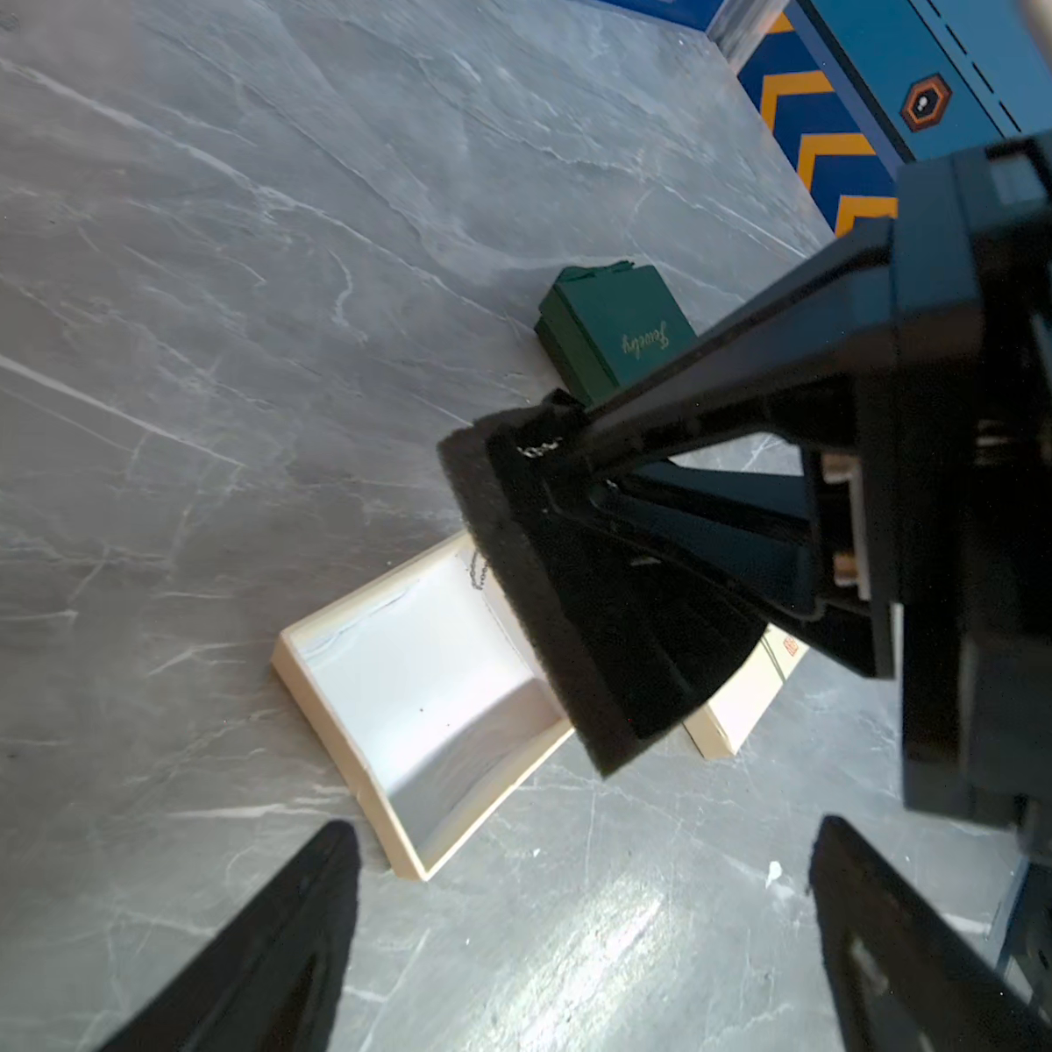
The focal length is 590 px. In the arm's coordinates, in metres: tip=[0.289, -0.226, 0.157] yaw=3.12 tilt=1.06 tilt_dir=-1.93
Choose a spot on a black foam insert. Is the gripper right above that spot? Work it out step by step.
Black foam insert: at (540, 619)
Spot straight below the gripper: (393, 856)
Error right in the image ≈ -0.003 m
Error up in the image ≈ 0.041 m
Image right, in the arm's axes = (cos(yaw), sin(yaw)) = (cos(3.12), sin(3.12)) = (-1.000, 0.022)
Image up, in the arm's axes = (-sin(yaw), cos(yaw)) = (-0.022, -1.000)
Move = error right · image right + error up · image up = -0.003 · (-1.000, 0.022) + 0.041 · (-0.022, -1.000) = (0.002, -0.041) m
Goal = tip + move = (0.289, -0.226) + (0.002, -0.041) = (0.291, -0.267) m
Length of the move = √(0.002² + (-0.041)²) = 0.041 m
Lined up (within 0.02 m)? 0.041 ≥ 0.02, so no
